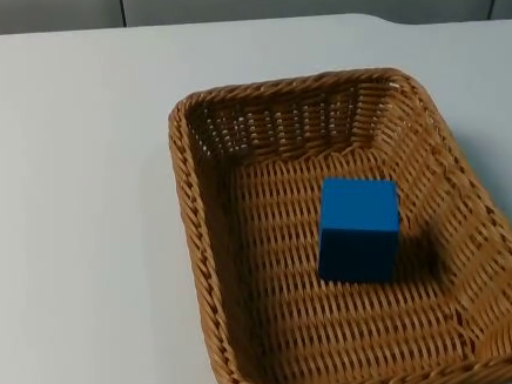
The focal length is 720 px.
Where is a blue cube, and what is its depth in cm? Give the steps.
Pixel: (358, 230)
Edges: (357, 282), (360, 179)
Span in pixels = sqrt((360 - 357)^2 + (282 - 179)^2) = 103 px
Real span: about 7.1 cm
Depth = focal length * real span / span in pixels = 720 * 7.1 / 103 = 49.6 cm
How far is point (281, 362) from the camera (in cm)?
46.7
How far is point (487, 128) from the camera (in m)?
0.62
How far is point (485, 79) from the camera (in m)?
0.67
